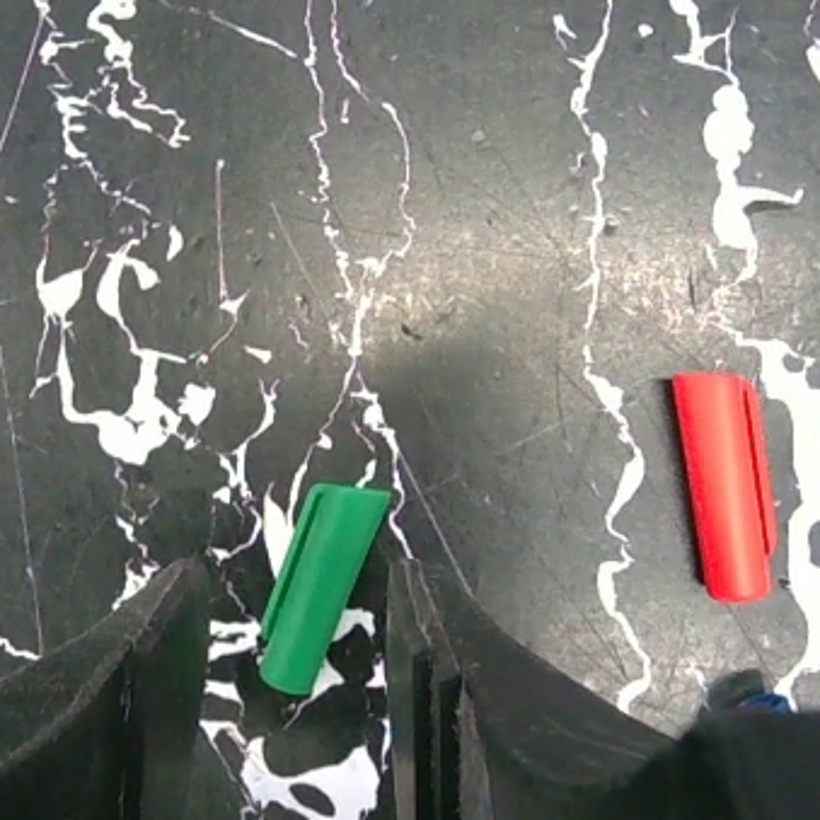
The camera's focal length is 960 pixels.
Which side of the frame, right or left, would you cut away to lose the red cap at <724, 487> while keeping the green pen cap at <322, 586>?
right
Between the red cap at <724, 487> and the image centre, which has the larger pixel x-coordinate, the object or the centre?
the object
